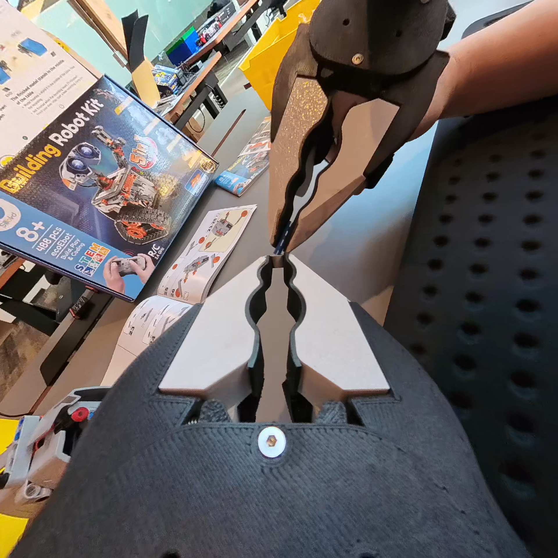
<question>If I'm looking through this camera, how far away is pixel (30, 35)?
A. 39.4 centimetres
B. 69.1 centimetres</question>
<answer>A</answer>
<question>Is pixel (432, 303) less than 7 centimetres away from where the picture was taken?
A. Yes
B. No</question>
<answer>B</answer>
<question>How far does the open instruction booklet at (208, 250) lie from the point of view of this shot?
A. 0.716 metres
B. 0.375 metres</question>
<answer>B</answer>
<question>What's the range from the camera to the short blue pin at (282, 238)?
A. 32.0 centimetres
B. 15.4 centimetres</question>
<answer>B</answer>
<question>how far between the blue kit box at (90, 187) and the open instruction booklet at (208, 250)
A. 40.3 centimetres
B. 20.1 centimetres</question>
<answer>B</answer>
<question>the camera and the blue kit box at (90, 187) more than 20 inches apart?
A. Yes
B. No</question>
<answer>B</answer>
